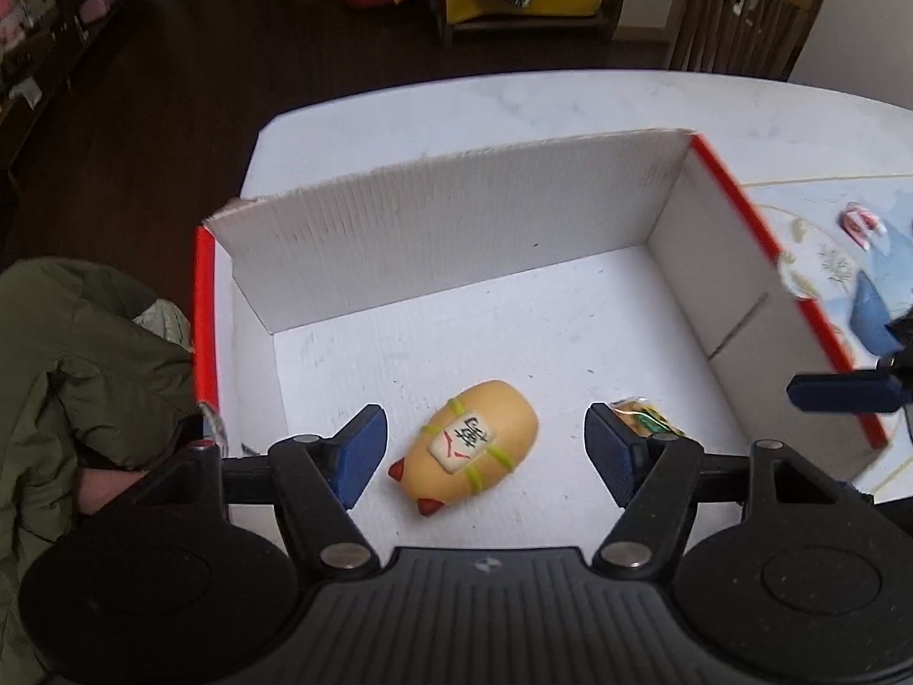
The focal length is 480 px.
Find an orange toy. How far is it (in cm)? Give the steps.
Position in the image: (483, 434)
Endpoints: (407, 495), (525, 399)
Span in the image = √((525 - 407)² + (495 - 399)²) = 152 px
Physical span ≈ 7.4 cm
Distance from the camera = focal length × physical span / span in the image = 480 × 7.4 / 152 = 23.4 cm
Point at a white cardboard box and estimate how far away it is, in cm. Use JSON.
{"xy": [586, 270], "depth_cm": 32.8}
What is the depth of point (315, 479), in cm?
8.3
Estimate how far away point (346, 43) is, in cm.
180.1
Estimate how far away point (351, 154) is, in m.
0.381
